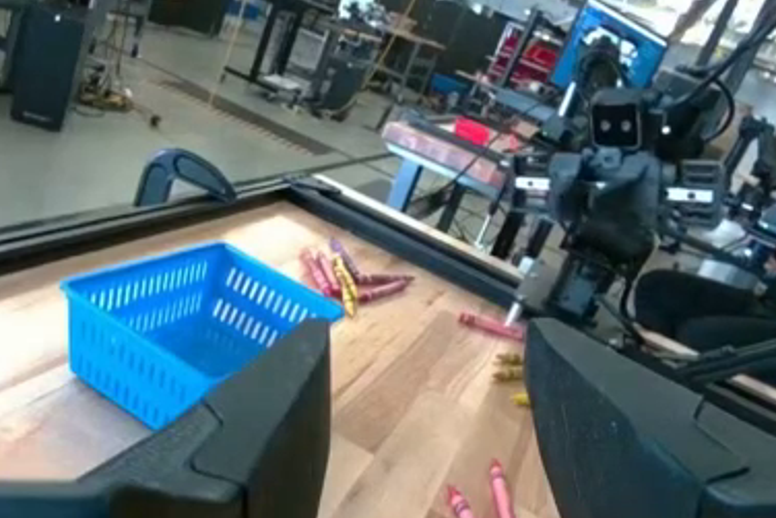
[request] Quick one: is the gripper right or left of the blue basket located at (178, 314) in the frame? Format: JSON
[reply] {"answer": "right"}
[request] Is 16 inches forward too far, in the sense that the gripper's fingertips would go past the blue basket located at (178, 314)? Format: JSON
[reply] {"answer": true}
